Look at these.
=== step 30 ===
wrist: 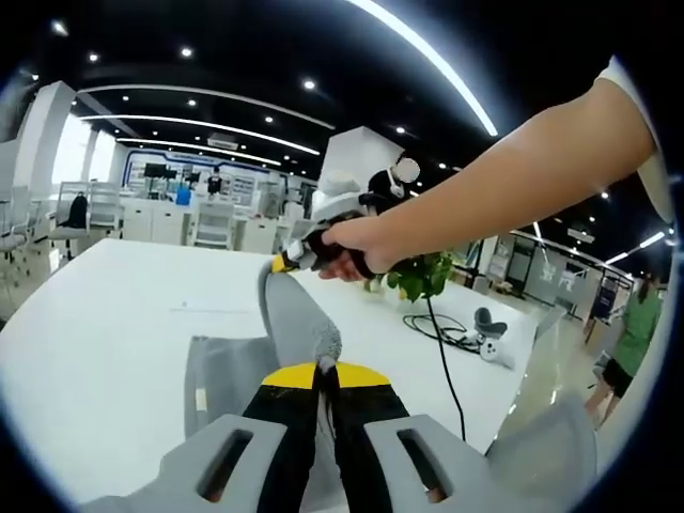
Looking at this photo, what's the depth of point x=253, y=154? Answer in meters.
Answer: ~5.60 metres.
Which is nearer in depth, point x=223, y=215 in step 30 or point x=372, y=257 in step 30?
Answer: Point x=372, y=257 in step 30.
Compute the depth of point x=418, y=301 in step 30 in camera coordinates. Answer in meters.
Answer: ~1.01 metres.
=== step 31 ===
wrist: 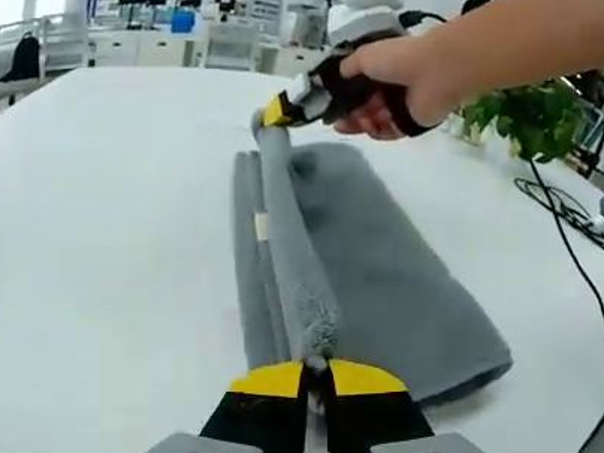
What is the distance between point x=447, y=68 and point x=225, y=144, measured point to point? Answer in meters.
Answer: ~0.33 metres.
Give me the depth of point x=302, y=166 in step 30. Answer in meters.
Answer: ~6.04 metres.
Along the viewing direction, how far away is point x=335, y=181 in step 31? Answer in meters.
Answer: ~0.34 metres.
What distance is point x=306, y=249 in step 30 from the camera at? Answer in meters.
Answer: ~0.35 metres.
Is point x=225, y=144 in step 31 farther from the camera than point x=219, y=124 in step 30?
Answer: No.
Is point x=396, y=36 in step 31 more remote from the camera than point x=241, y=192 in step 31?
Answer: No.
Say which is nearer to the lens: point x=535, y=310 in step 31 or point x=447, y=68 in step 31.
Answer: Point x=447, y=68 in step 31.
